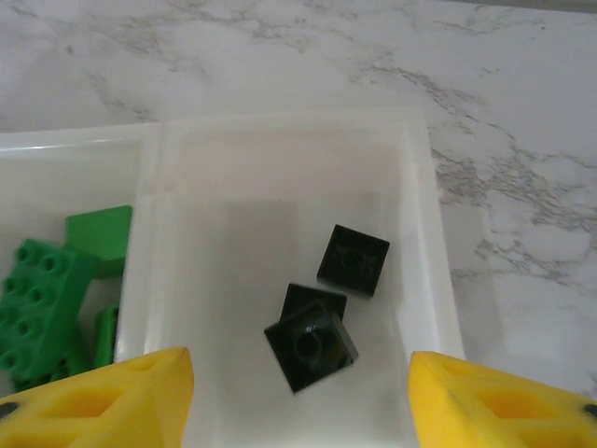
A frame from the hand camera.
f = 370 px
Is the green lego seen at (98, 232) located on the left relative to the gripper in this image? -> Yes
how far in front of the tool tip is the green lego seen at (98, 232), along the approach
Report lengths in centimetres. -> 11.3 centimetres
